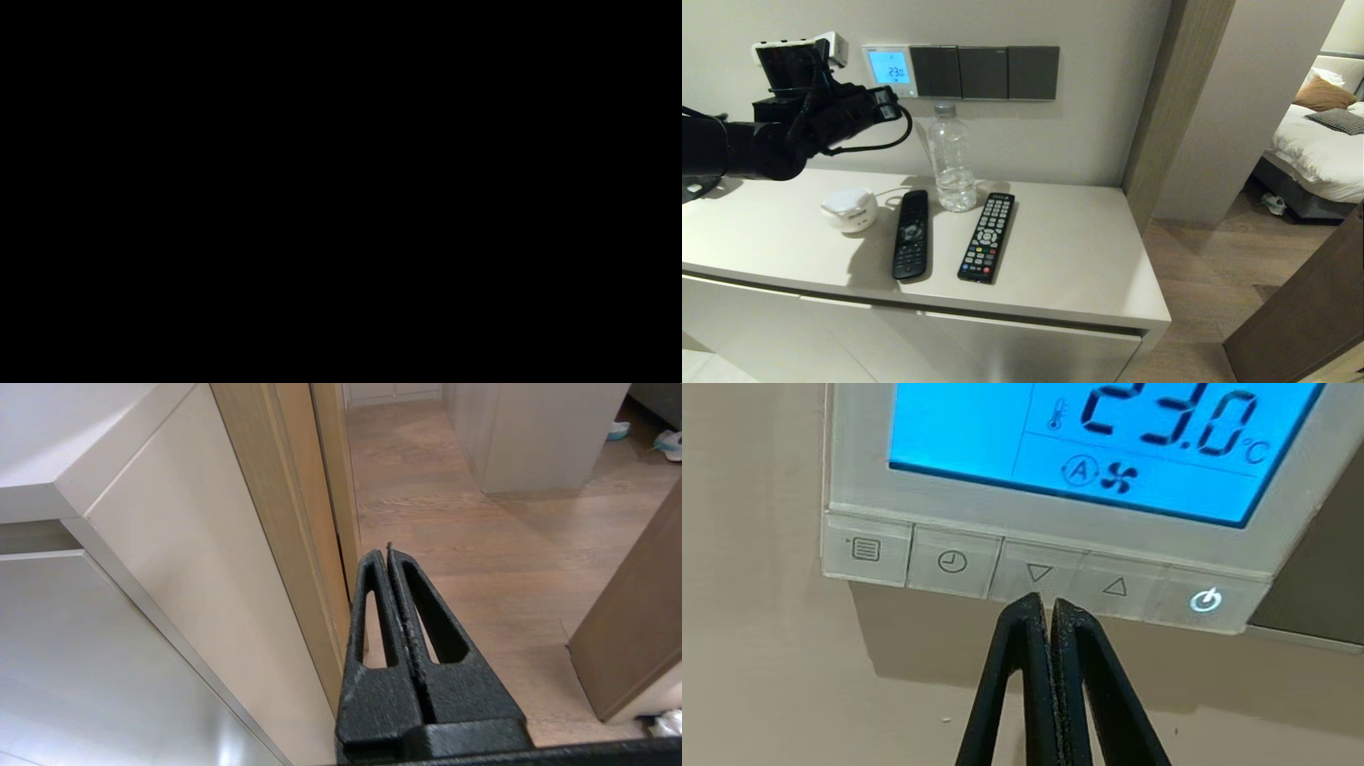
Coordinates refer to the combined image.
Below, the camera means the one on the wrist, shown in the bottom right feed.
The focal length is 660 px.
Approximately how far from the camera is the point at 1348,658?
167mm

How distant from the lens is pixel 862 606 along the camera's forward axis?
15.0 centimetres

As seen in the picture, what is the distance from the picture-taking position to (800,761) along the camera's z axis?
0.602ft

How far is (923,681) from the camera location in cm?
16.5

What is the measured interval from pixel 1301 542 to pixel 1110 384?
0.05 meters

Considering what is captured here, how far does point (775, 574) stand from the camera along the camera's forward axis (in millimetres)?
143

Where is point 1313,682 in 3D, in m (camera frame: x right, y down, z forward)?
(0.076, 0.029, 0.172)

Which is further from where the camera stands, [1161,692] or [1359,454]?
[1161,692]

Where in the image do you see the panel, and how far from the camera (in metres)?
(1115, 391), 0.104 metres

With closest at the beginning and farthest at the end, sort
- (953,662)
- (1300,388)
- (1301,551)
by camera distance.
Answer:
(1300,388)
(1301,551)
(953,662)

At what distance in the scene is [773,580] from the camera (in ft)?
0.47

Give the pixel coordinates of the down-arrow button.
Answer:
[1039, 572]

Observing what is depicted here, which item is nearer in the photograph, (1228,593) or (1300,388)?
(1300,388)

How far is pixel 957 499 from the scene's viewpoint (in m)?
0.11

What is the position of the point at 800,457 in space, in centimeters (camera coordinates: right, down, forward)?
(-4.3, -2.2, 12.7)

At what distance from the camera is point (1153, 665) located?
0.17 metres

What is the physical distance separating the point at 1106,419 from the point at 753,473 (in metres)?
0.07

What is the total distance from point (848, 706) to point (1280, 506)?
0.378 ft
